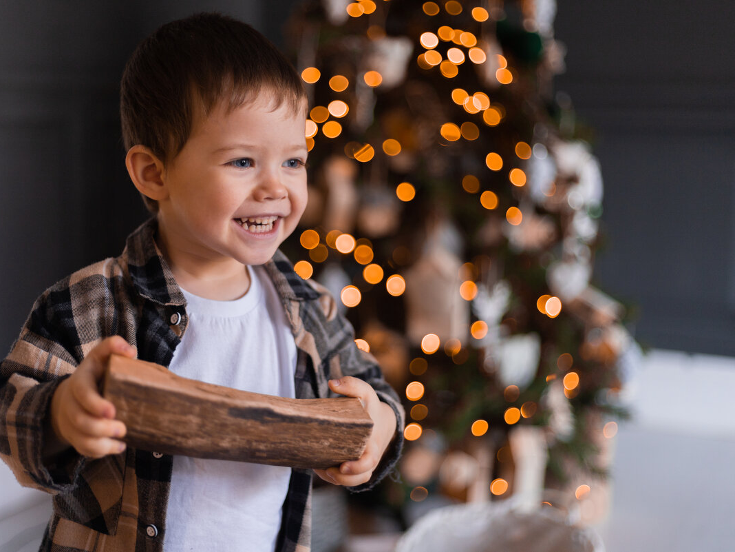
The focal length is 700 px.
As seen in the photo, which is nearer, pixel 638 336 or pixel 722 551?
pixel 722 551

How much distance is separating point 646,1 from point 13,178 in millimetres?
2266

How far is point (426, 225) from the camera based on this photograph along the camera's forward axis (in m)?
1.72

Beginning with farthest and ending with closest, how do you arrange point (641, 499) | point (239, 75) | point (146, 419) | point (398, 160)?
point (641, 499) → point (398, 160) → point (239, 75) → point (146, 419)

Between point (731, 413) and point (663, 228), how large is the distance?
758 mm

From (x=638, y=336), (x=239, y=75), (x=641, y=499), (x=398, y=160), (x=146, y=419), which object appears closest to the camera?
(x=146, y=419)

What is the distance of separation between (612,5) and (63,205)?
2113 millimetres

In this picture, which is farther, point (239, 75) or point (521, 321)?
point (521, 321)

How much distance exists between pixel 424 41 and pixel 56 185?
0.94 m

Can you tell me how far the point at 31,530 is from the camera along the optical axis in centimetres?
138

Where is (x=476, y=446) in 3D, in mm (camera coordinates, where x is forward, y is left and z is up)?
(1792, -281, -440)

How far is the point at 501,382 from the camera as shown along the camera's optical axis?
174cm

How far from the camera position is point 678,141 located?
2631 millimetres

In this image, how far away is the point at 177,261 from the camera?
0.81 meters

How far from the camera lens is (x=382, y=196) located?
1711 mm

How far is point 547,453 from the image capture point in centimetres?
179

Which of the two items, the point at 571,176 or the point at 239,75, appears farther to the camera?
the point at 571,176

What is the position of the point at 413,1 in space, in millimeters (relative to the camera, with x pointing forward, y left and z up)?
(1827, -120, 722)

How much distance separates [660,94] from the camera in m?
2.62

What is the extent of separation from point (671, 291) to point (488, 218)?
136 cm

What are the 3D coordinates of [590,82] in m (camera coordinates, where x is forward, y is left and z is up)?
(2.70, -0.87, 0.75)

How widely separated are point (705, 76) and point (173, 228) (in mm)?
2358

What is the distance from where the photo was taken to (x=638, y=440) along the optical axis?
261 cm
